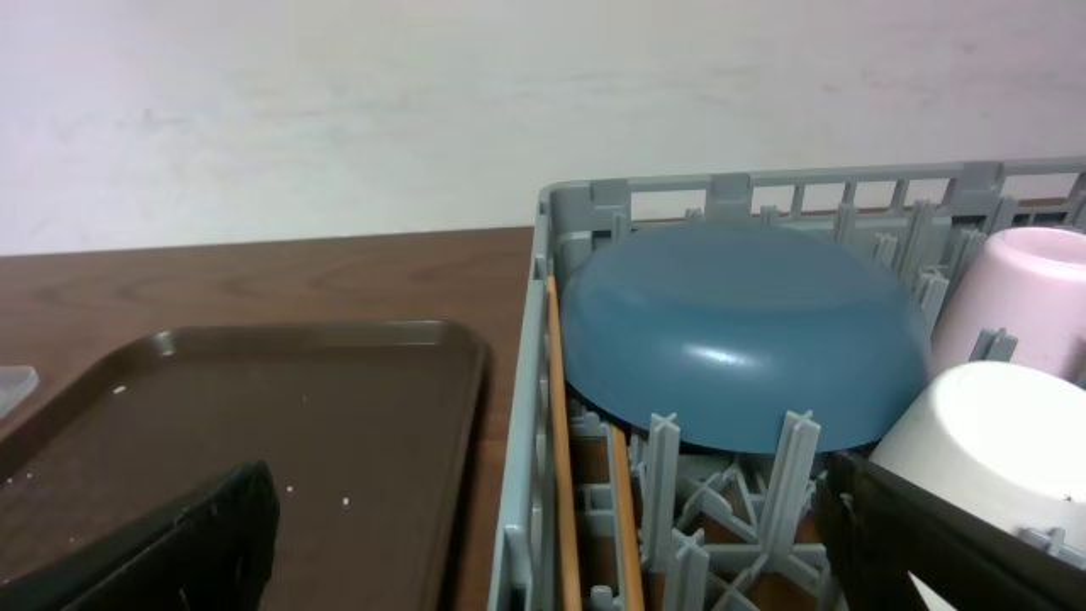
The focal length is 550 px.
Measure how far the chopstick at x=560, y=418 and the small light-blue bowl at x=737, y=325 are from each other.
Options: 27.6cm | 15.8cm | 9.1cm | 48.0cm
9.1cm
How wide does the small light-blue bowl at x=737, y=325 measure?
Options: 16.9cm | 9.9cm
16.9cm
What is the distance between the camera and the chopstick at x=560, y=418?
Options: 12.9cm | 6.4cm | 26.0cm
26.0cm
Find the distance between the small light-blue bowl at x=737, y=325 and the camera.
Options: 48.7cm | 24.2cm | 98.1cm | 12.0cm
24.2cm
